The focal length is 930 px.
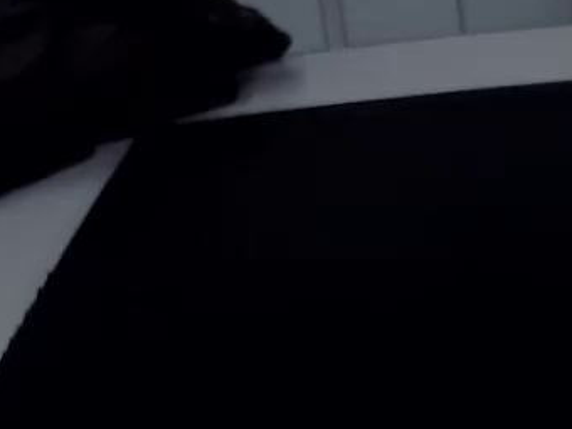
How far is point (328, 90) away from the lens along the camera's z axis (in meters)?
0.960

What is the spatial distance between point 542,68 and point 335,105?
22.4 cm

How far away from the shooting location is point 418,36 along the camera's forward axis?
3476 mm

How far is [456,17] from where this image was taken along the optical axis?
134.67 inches

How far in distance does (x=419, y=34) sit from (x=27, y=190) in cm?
279.8

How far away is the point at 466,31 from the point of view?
3438mm

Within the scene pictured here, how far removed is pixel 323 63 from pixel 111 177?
1.146ft

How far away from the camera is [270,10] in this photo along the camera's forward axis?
11.424 ft

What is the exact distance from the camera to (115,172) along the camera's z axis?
818 mm

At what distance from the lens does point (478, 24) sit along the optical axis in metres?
3.427

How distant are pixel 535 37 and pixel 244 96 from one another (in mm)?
344

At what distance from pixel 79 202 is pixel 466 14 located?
283.8 centimetres

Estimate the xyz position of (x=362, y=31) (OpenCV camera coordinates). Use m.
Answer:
(0.289, -0.701, 3.489)

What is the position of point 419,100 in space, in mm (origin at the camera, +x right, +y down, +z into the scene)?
(125, -107, 859)

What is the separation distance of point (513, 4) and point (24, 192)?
112.59 inches

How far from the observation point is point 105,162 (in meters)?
0.894

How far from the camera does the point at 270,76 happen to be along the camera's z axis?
1.050 m

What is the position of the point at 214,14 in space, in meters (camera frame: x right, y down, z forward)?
(-0.076, -0.208, 0.945)
